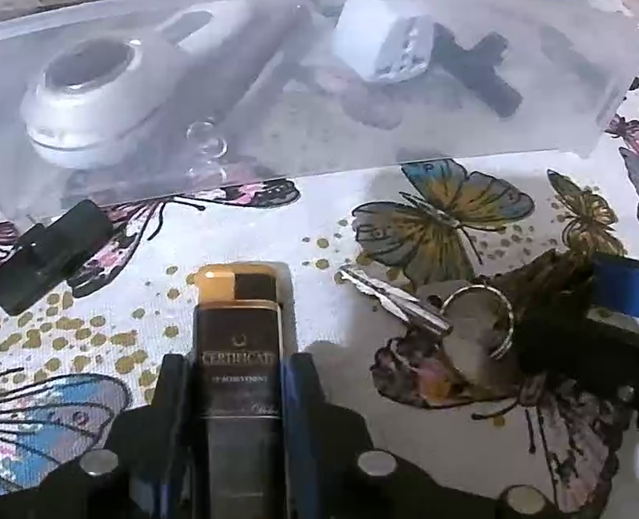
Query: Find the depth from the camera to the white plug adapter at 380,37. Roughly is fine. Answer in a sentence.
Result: In this image, the depth of the white plug adapter at 380,37 is roughly 13 centimetres.
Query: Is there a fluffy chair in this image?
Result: no
